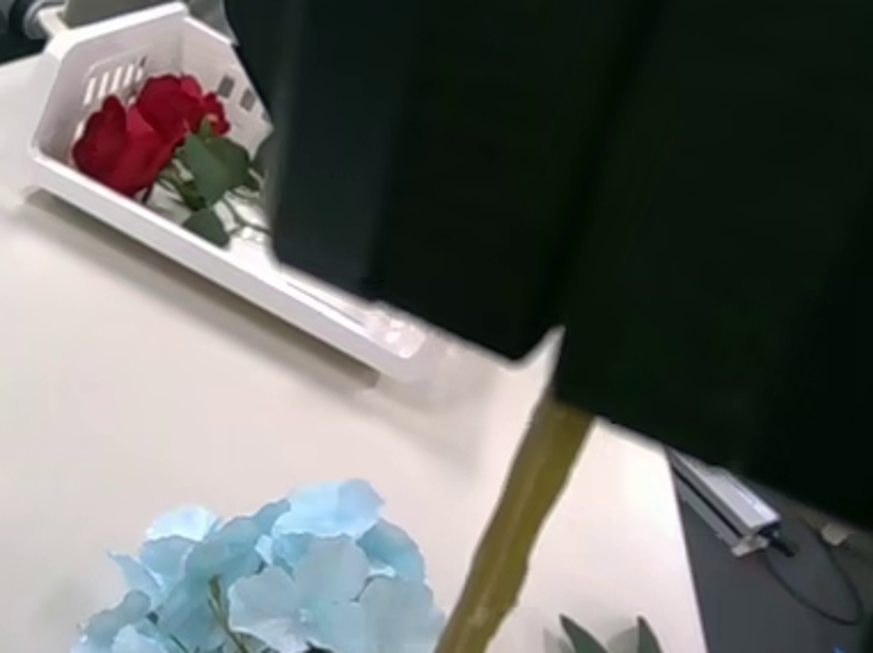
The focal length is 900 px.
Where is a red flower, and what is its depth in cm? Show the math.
Pixel: (115, 147)
Endpoints: (86, 127), (160, 169)
Apparent size = sqrt((160 - 86)^2 + (169 - 127)^2) = 85 px
True size: about 6.5 cm
Depth = focal length * true size / apparent size = 900 * 6.5 / 85 = 68.8 cm
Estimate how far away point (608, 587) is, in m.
0.614
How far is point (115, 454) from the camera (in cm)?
50.8
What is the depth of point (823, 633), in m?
2.230
